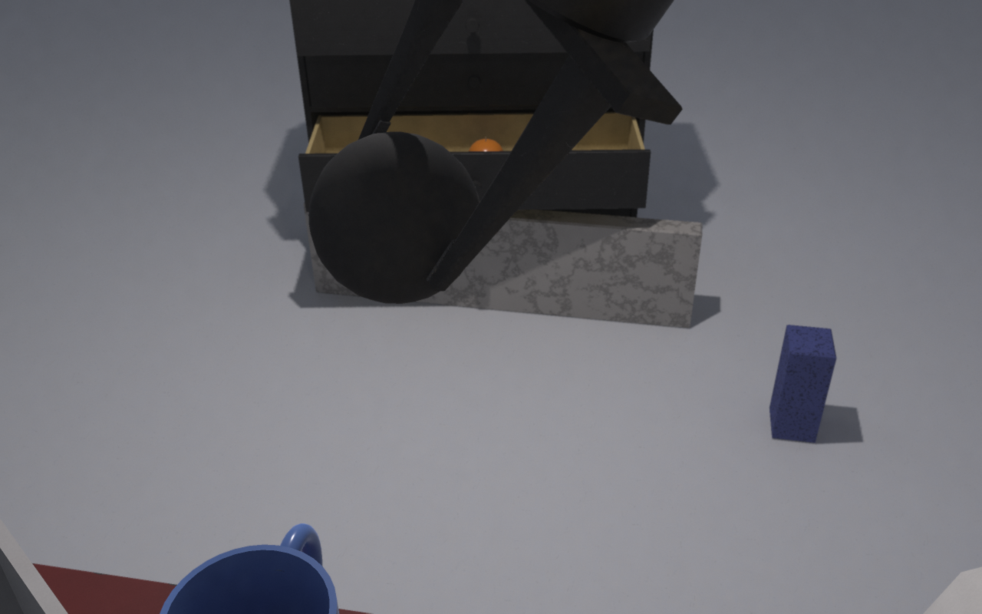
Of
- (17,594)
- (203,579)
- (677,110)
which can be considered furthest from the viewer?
(203,579)

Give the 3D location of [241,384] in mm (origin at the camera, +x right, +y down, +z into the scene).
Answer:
(-529, 165, 2010)

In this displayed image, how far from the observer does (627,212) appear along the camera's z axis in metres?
2.214

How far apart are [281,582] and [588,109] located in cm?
27.7

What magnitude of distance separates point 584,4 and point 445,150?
0.279 ft

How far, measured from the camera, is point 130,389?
200.2cm

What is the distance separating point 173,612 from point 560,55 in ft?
5.747

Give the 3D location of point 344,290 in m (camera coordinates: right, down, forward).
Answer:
(-0.349, -0.039, 2.265)

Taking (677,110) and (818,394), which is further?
(818,394)

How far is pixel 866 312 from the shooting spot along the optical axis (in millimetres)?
2194

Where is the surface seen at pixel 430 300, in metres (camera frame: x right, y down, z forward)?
(-0.144, -0.015, 2.236)

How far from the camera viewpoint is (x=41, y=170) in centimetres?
283.7

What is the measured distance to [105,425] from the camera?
6.270 feet

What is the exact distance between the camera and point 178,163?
9.380ft

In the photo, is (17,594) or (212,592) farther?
(212,592)

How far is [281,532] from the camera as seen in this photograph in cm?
167.8

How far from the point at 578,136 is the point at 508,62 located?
1.809m

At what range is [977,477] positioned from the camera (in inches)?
69.47

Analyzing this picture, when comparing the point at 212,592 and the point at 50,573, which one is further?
the point at 50,573

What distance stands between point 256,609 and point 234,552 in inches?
1.54

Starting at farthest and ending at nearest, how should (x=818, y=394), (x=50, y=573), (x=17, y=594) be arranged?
(x=818, y=394) > (x=50, y=573) > (x=17, y=594)

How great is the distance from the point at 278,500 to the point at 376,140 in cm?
153.9

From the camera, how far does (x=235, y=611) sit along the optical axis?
431 millimetres
